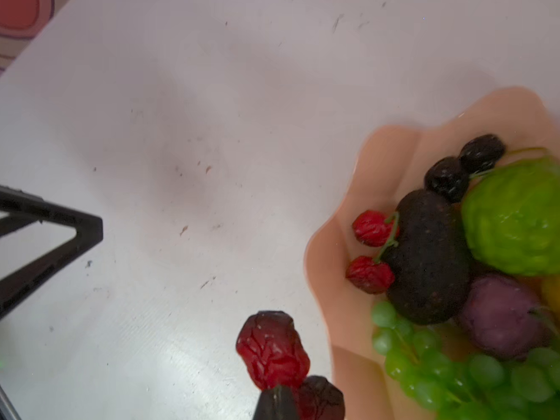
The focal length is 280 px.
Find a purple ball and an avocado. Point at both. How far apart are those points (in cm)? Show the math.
Purple ball: pixel (504, 328), depth ≈ 18.1 cm
Avocado: pixel (428, 261), depth ≈ 18.8 cm
Offset in the image plane ≈ 6.0 cm
Depth offset = 18.8 - 18.1 = 0.7 cm
Straight-line distance = √(offset in the image plane² + depth offset²) = √(6.0² + 0.7²) = 6.0 cm
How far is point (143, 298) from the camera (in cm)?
28.0
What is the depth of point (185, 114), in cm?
30.9
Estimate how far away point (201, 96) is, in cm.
31.0
